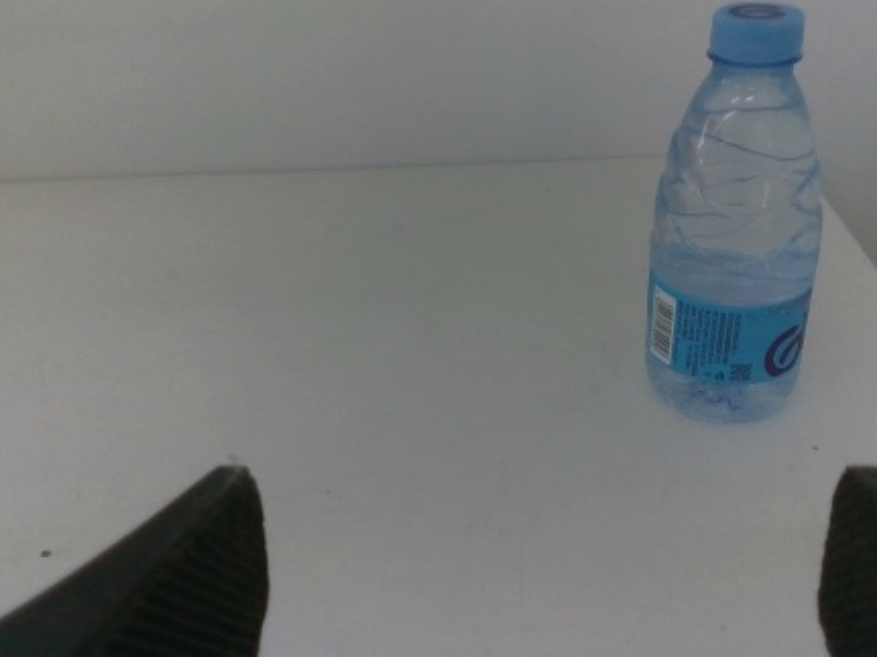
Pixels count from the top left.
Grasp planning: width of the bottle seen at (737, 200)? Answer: approx. 6.2 cm
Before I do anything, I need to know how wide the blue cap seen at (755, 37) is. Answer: approx. 3.0 cm
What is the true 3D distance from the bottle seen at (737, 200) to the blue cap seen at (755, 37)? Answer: approx. 6.0 cm
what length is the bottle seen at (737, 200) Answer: approx. 16.7 cm
